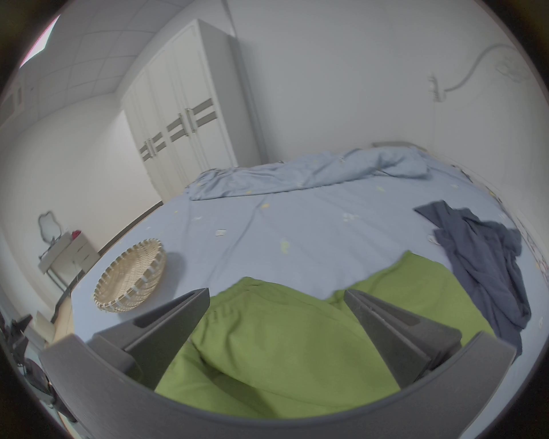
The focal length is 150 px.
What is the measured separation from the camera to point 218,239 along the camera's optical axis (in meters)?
0.44

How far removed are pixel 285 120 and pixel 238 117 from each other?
1.517 ft

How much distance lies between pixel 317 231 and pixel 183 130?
1.53 m

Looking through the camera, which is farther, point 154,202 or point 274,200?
point 154,202

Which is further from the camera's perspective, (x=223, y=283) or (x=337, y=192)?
(x=337, y=192)

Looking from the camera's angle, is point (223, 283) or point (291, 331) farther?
point (223, 283)

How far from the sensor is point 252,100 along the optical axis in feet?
4.17

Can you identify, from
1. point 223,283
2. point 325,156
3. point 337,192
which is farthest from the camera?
point 325,156

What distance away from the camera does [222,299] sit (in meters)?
0.23

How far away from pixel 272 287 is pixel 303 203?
0.33m

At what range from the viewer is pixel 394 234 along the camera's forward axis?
0.944 feet

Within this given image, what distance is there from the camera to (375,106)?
98.0cm

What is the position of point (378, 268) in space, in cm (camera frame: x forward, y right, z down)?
(23.7, 19.7, 9.3)

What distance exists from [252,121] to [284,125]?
35.2 cm

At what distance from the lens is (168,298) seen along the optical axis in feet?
0.92

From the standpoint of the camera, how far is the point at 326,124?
1.23 m

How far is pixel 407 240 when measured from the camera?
0.26 metres

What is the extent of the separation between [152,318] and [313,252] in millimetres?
303

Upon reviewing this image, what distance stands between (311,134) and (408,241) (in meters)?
1.40

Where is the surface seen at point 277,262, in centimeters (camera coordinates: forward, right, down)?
(31.6, 0.7, 9.4)

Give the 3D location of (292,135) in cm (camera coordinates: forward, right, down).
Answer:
(138.8, 18.9, -86.4)

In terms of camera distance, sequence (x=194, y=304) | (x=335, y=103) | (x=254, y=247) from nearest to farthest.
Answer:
(x=194, y=304) → (x=254, y=247) → (x=335, y=103)

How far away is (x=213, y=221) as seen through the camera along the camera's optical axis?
1.799 ft
